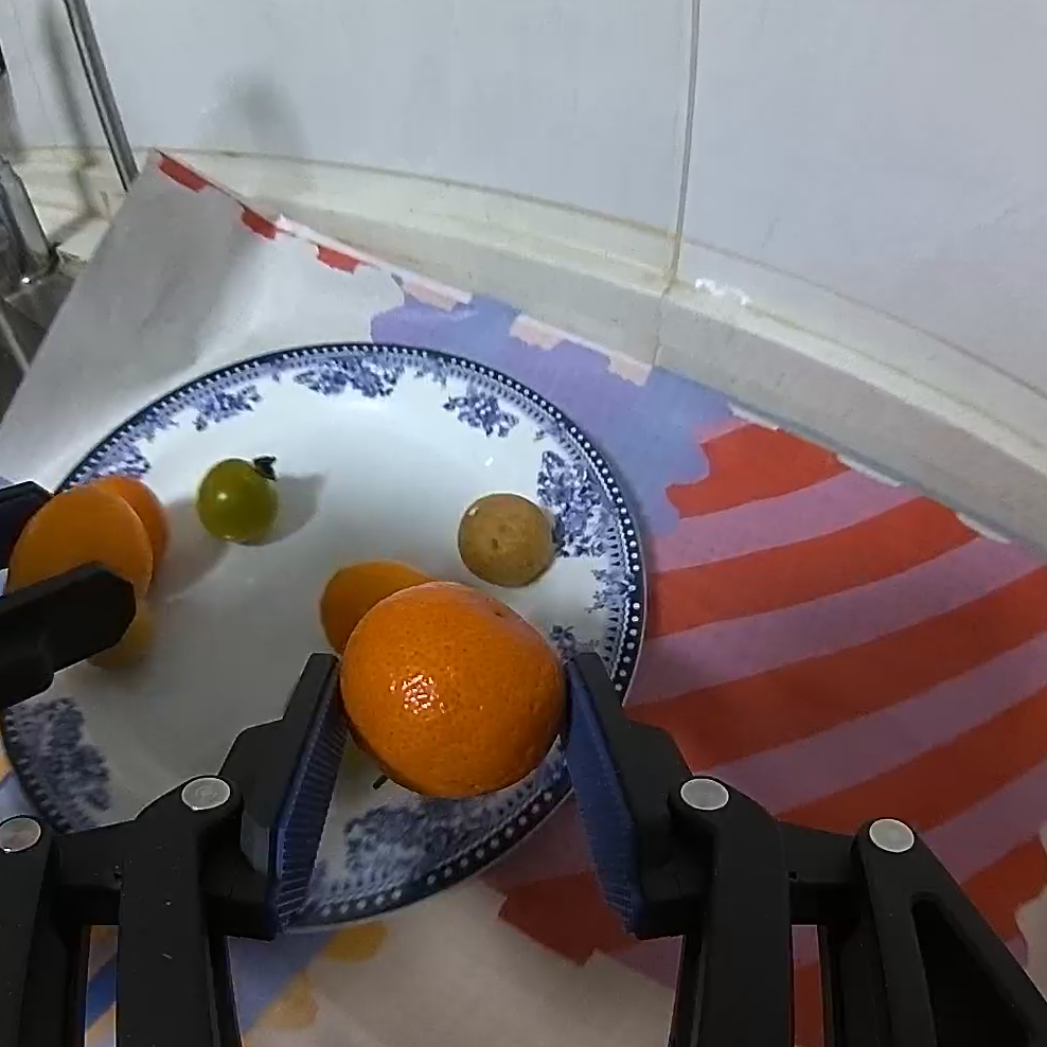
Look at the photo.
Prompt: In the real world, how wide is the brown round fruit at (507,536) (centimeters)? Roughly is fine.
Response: 3 cm

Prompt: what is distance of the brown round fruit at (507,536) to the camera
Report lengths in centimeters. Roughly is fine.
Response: 19 cm

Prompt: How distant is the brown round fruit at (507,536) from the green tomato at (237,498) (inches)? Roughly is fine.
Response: 3 in

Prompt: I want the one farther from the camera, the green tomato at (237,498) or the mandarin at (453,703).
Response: the green tomato

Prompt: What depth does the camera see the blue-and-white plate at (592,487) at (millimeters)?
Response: 209 mm

